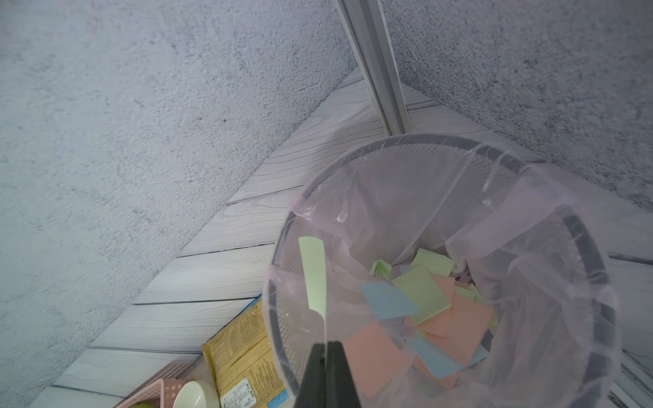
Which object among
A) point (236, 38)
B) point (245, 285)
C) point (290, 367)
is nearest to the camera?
point (290, 367)

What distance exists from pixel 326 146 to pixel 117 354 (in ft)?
1.838

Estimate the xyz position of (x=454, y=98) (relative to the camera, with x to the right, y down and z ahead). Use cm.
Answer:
(16.5, -13.4, 28.8)

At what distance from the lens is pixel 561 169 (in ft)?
0.755

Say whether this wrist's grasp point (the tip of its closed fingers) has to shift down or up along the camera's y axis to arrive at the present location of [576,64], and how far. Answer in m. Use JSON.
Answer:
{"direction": "up", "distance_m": 0.148}

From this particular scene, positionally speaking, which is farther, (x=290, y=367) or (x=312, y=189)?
(x=312, y=189)

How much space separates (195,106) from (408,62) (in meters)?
0.289

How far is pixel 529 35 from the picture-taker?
0.558ft

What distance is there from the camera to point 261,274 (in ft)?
1.519

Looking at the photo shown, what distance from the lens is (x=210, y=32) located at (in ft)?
0.820

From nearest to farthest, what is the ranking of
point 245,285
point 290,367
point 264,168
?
1. point 290,367
2. point 264,168
3. point 245,285

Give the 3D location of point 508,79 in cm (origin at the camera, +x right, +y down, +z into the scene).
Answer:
(16.9, -11.4, 20.8)

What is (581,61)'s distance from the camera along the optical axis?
0.513ft

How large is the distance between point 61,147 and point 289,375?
1.091 ft

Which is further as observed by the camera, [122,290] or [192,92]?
[122,290]

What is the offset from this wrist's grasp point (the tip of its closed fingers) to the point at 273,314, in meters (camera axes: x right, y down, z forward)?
(-0.050, 0.034, 0.112)

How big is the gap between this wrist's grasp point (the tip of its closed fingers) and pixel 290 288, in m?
0.135

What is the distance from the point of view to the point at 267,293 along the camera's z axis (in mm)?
212

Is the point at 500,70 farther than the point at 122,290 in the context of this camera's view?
No

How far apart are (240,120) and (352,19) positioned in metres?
0.184

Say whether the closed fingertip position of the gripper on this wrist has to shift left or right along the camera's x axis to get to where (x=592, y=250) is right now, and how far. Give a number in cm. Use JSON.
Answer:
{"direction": "right", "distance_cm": 13.0}

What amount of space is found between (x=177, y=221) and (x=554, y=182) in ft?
1.476

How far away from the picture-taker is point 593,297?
0.363 ft

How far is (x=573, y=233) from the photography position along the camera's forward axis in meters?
0.123

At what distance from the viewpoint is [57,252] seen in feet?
1.054

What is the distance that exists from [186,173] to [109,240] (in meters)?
0.155

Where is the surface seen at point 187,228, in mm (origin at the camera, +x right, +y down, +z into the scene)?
(-232, 25, 390)
